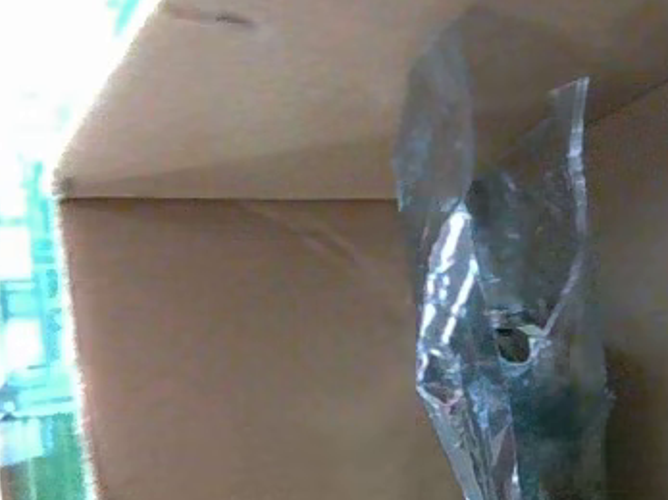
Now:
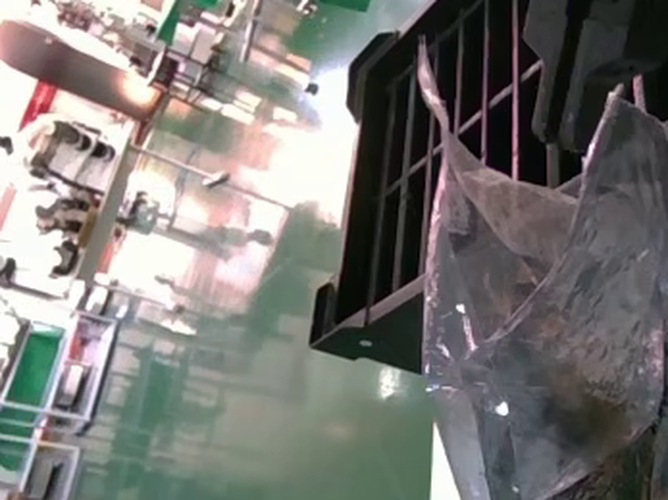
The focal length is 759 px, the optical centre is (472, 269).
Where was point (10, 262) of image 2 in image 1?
out of view
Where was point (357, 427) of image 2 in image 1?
hidden
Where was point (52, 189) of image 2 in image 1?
out of view
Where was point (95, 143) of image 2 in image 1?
out of view
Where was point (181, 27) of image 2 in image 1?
out of view
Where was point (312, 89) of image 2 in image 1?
out of view
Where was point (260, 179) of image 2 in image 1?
out of view
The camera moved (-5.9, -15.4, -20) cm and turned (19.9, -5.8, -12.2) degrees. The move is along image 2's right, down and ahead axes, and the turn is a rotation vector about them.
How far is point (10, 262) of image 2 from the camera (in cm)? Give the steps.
Match in image 1: out of view, so can't triangulate
Depth ≈ 613.8 cm
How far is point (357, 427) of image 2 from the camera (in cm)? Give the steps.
Match in image 1: hidden, so can't triangulate
Depth ≈ 281.2 cm
